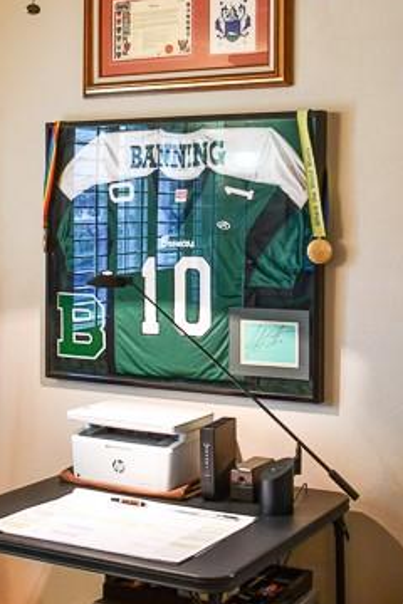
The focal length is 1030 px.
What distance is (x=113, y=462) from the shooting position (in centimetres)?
302

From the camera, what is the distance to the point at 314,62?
3.11m

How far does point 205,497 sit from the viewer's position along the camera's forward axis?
293 centimetres

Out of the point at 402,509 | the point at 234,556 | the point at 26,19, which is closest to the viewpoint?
the point at 234,556

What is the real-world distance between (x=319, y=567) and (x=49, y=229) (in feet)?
4.69

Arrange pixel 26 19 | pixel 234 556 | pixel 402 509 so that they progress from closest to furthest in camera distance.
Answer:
pixel 234 556 → pixel 402 509 → pixel 26 19

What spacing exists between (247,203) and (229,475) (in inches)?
32.6

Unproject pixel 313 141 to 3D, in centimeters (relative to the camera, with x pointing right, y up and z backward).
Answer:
(33, 48, -307)

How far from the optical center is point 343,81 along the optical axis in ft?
10.1

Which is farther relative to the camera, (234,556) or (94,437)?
(94,437)

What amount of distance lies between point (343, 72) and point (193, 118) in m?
0.50

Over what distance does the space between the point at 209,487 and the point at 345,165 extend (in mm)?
1028

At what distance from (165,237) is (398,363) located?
852 millimetres

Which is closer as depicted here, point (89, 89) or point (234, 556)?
point (234, 556)

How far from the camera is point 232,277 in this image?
3213mm

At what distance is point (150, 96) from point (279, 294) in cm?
81

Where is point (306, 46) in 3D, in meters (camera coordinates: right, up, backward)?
(0.32, 0.78, -3.12)

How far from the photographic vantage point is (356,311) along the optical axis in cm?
308

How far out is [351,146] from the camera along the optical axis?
3.07 m

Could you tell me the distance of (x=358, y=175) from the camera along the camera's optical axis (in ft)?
10.0

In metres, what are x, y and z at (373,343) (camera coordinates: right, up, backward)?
(0.51, -0.12, -3.05)

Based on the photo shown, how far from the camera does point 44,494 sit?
9.85 ft
